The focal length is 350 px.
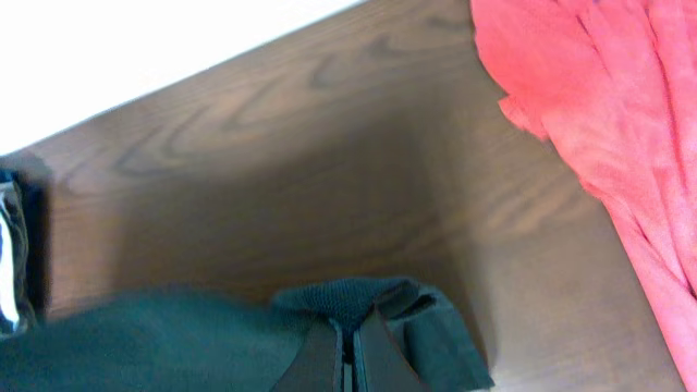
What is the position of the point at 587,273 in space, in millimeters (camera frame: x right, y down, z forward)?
(249, 82, 360)

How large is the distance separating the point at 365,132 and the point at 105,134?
1.383ft

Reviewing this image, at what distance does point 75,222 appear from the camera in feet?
1.79

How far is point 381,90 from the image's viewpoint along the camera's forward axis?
0.45m

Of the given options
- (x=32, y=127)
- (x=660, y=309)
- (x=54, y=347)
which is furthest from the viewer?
(x=32, y=127)

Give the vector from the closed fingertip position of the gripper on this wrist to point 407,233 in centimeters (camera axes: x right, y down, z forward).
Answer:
(7.3, 1.1, 31.8)

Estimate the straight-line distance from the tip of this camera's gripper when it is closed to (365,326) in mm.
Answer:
19

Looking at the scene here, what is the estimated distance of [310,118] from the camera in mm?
468

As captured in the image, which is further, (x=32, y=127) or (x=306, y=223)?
(x=32, y=127)

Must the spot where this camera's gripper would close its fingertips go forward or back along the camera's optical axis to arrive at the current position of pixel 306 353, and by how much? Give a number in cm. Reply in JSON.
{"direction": "back", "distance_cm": 2.8}

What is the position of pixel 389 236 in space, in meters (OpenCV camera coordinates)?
(0.052, 0.050, 0.418)

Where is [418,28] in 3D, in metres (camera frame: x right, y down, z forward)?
(0.093, -0.210, 0.447)

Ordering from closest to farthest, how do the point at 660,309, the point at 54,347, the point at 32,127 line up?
1. the point at 660,309
2. the point at 54,347
3. the point at 32,127

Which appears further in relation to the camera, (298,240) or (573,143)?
(298,240)

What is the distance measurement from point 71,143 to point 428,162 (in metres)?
0.57

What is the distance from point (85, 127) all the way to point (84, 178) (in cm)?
8.4

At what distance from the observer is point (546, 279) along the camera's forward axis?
0.37 metres

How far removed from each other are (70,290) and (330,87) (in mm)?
492

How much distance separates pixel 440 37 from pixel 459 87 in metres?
0.07

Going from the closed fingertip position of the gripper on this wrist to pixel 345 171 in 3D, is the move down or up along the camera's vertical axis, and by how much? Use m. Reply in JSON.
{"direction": "up", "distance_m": 0.063}

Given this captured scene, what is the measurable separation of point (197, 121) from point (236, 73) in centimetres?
9.0

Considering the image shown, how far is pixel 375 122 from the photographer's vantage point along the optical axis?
0.44 m

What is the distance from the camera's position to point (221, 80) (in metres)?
0.51

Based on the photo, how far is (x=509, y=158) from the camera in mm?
396

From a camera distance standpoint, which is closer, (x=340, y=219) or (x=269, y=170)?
(x=340, y=219)

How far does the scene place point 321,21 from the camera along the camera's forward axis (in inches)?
19.05

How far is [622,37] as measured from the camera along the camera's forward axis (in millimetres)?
362
